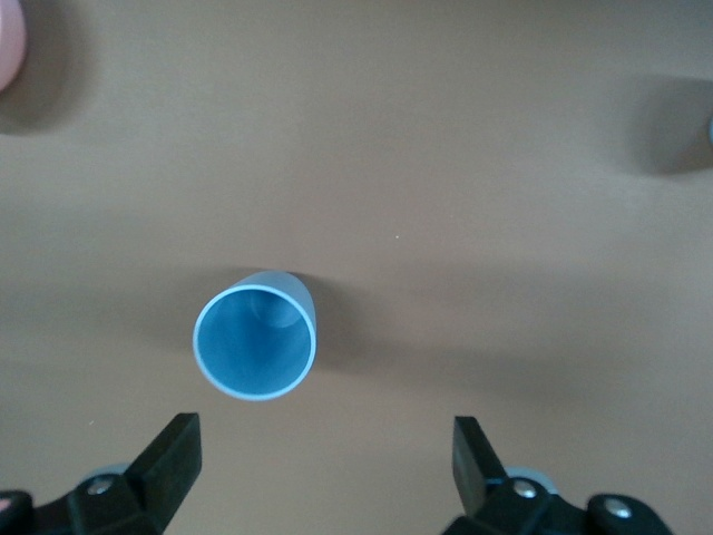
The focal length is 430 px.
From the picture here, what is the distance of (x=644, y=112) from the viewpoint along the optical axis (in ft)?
1.147

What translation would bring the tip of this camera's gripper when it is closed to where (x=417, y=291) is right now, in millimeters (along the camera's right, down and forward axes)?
(62, -40, 216)

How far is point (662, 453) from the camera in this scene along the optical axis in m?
0.409

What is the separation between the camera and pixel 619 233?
369mm

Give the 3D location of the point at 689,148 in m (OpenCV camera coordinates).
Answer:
(0.274, -0.100, 0.355)

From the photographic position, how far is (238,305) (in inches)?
14.01

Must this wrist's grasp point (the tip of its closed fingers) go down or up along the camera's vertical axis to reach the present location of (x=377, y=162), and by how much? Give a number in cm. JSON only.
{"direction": "up", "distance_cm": 14.9}

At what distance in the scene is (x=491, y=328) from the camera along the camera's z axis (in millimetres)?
386

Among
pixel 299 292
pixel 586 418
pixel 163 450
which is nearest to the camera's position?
pixel 163 450

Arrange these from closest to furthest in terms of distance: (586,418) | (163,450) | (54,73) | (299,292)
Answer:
(163,450) < (299,292) < (54,73) < (586,418)

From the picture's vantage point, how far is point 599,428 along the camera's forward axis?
405mm

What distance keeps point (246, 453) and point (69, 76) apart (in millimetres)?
362

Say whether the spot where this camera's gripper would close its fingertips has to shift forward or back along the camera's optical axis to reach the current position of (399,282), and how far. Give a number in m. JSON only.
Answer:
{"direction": "forward", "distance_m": 0.215}

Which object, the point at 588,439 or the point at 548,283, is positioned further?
the point at 588,439

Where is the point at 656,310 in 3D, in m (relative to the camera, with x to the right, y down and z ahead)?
(0.266, 0.037, 0.382)

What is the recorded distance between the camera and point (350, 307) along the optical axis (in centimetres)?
38.3

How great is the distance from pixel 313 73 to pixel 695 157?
1.064 ft

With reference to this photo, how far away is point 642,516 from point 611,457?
1.270ft

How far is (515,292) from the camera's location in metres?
0.380

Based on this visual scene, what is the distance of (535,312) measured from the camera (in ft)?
1.256

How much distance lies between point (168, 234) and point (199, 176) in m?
0.058

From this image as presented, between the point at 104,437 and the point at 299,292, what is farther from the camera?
the point at 104,437

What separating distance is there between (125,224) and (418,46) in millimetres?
286

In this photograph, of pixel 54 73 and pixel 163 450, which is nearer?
pixel 163 450

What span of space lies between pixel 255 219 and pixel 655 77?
0.347 m

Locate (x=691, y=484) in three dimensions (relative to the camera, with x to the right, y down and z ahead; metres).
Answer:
(0.322, 0.209, 0.415)

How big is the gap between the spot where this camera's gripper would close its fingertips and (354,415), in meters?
0.252
